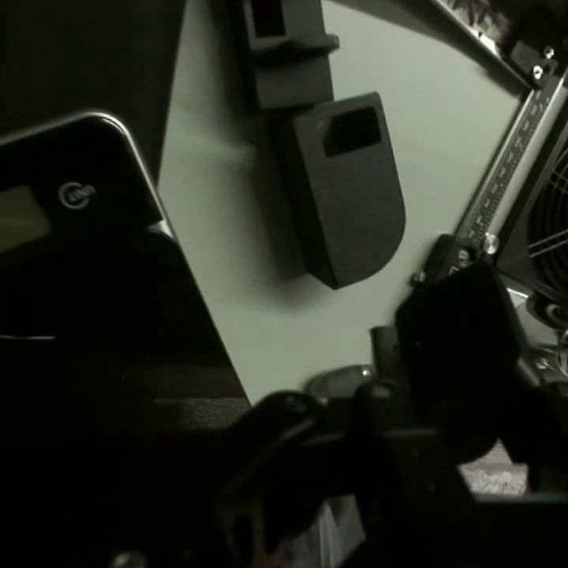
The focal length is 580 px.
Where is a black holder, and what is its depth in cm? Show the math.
Position in the image: (332, 139)
Opposite edges: (322, 104), (365, 277)
Apparent span = sqrt((365 - 322)**2 + (277 - 104)**2) = 178 px
True span ~ 8.0 cm
Distance from the camera = focal length * true span / apparent span = 580 * 8.0 / 178 = 26.1 cm
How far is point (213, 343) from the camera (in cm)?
27.0
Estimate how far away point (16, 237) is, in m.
0.231
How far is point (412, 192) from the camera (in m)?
0.322
